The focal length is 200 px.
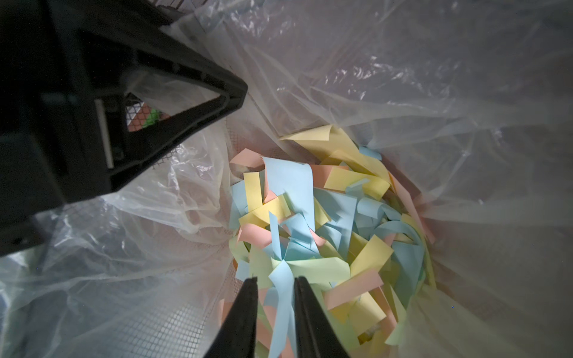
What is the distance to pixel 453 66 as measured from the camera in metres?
0.067

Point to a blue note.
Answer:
[280,309]

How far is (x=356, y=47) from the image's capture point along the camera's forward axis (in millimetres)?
83

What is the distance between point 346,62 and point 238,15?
0.181ft

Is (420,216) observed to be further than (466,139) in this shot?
Yes

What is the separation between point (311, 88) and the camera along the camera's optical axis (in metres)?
0.113

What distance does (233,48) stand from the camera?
0.355 feet

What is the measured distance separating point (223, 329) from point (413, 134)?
0.111 meters

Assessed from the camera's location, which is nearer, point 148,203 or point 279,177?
point 148,203

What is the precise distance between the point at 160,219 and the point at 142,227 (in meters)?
0.014

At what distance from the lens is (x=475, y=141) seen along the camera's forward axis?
0.259ft

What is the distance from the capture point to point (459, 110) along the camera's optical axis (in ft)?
0.239

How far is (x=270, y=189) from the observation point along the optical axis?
181 mm

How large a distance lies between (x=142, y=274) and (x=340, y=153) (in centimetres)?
15.6

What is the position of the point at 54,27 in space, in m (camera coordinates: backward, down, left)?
(-0.047, -0.032, 0.052)

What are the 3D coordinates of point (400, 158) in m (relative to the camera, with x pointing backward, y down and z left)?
(-0.116, -0.009, -0.072)

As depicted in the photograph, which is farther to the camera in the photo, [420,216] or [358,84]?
[420,216]

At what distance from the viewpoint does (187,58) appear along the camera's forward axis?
75 millimetres
